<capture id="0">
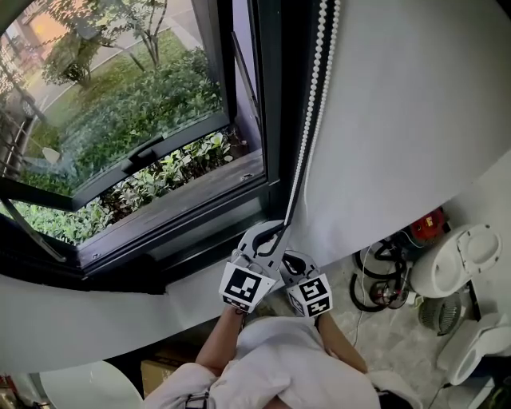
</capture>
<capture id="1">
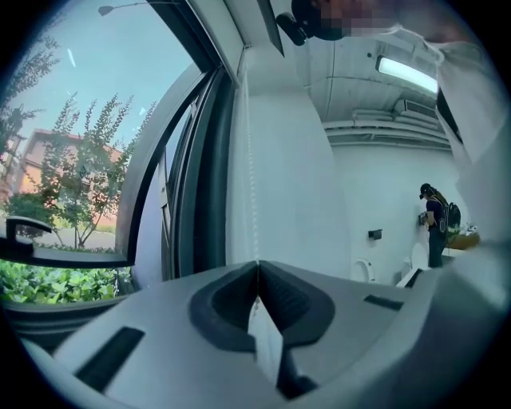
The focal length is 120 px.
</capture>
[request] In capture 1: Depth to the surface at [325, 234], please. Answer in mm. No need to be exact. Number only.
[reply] 180
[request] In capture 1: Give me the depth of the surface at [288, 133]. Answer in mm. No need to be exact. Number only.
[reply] 243
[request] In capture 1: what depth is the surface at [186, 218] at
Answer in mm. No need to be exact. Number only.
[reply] 187
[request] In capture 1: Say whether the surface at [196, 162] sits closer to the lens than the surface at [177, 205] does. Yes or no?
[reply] no
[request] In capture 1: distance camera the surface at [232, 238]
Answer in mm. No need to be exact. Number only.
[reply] 230
